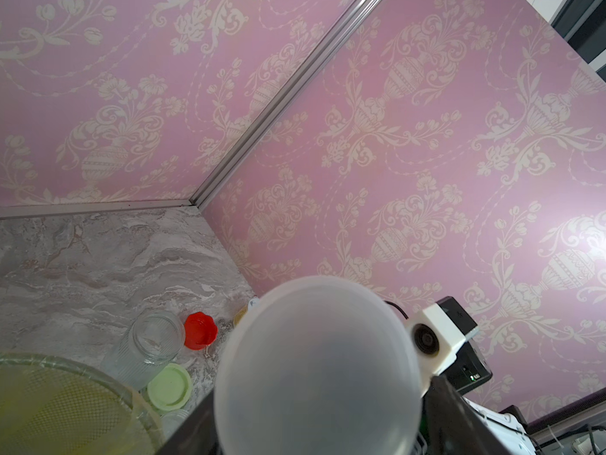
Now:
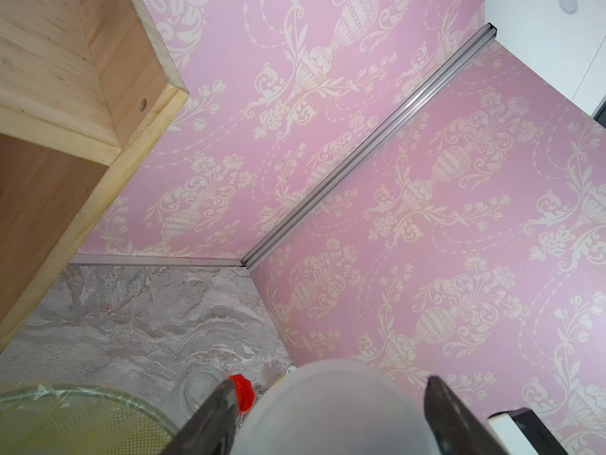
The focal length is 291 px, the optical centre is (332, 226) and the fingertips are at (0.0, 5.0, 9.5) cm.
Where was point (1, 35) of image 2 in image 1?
out of view
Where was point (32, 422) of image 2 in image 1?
out of view
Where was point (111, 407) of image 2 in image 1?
[23, 371]
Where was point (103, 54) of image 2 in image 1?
out of view
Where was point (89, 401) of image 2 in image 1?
out of view
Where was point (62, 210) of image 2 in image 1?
out of view
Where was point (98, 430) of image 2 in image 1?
[17, 393]
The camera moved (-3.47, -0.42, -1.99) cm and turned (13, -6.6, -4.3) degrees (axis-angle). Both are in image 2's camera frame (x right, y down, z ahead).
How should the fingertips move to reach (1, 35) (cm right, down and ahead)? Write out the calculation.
Match in image 1: out of view, so can't triangulate
Depth ~ 16.0 cm
Right of the camera ~ -18.3 cm
Down from the camera ~ -9.9 cm
From the fingertips = (right, down, depth) - fingertips = (-18.3, -9.9, 16.0) - (0.0, 5.0, 9.5) = (-18.3, -14.9, 6.5) cm
Between the fingers? no
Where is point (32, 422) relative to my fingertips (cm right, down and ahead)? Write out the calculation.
Match in image 1: out of view, so can't triangulate
Depth ~ 20.5 cm
Right of the camera ~ -21.3 cm
Down from the camera ~ 13.0 cm
From the fingertips = (right, down, depth) - fingertips = (-21.3, 13.0, 20.5) - (0.0, 5.0, 9.5) = (-21.3, 8.0, 11.0) cm
Between the fingers? no
